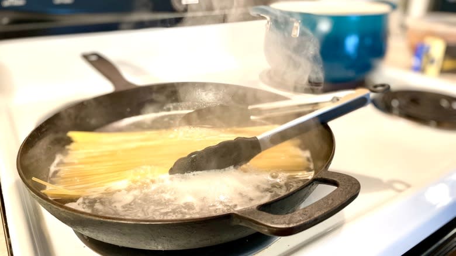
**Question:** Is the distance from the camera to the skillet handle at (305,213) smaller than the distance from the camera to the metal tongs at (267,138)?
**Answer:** Yes

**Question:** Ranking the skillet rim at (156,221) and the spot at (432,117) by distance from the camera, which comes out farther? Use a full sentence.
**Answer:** Between the spot at (432,117) and the skillet rim at (156,221), the one that lies farther from the camera is the spot at (432,117).

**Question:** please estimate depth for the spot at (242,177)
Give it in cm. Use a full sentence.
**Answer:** The distance between the lens and the spot at (242,177) is 63.5 cm.

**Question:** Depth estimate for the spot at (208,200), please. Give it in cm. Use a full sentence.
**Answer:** The spot at (208,200) is at a depth of 59.5 cm.

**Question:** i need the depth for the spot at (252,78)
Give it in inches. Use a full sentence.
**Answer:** The camera sees the spot at (252,78) at a depth of 30.3 in.

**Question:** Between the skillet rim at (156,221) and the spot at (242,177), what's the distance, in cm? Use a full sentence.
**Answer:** A string stretched from the skillet rim at (156,221) to the spot at (242,177) would measure 15.5 cm.

